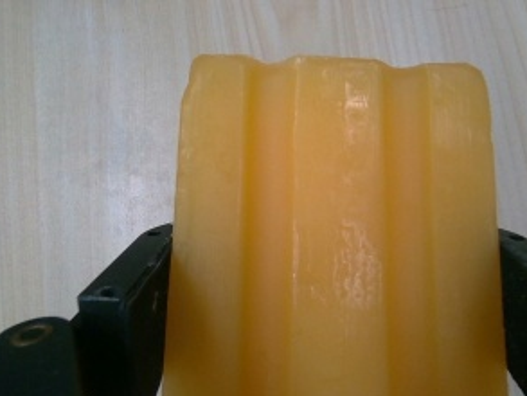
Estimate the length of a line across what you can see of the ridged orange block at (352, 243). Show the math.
Physical size ≈ 6.7 cm
Edge pixels: (175, 243), (497, 243)
Size in pixels = 497 - 175 = 322 px
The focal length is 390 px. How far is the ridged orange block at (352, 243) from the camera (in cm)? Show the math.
Distance = focal length · physical size / size in pixels = 390 · 6.7 / 322 = 8.1 cm
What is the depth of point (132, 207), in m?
0.194
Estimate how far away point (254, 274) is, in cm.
8.0
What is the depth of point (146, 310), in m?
0.070
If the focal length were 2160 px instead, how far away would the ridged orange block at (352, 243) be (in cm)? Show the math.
Distance = focal length · physical size / size in pixels = 2160 · 6.7 / 322 = 44.9 cm
